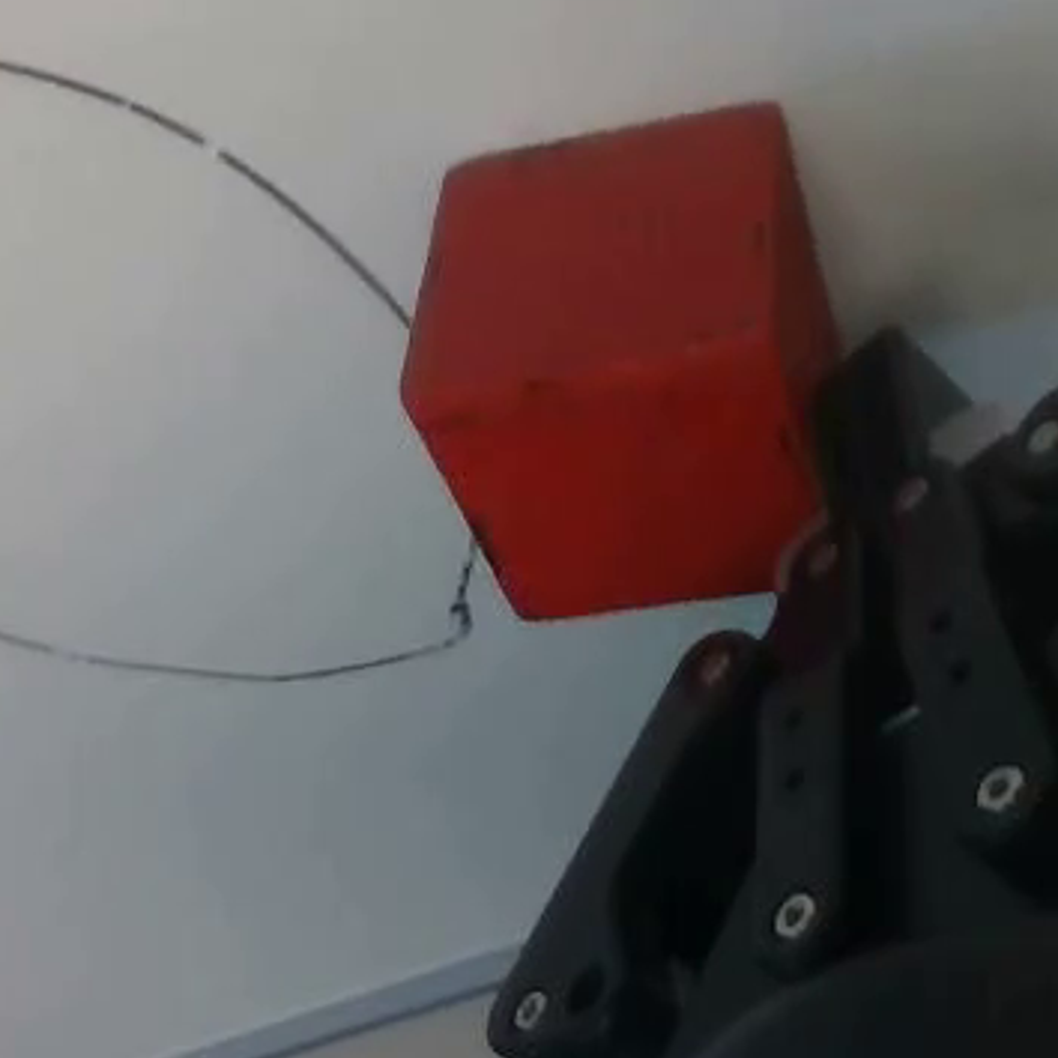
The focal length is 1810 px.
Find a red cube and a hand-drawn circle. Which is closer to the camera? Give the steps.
Red cube: at (620, 354), depth ≈ 21.5 cm
Hand-drawn circle: at (249, 174), depth ≈ 26.5 cm
Compare the depths: 21.5 < 26.5
Closer: red cube
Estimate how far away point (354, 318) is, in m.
0.288
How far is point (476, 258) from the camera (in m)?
0.239
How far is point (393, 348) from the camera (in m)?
0.292
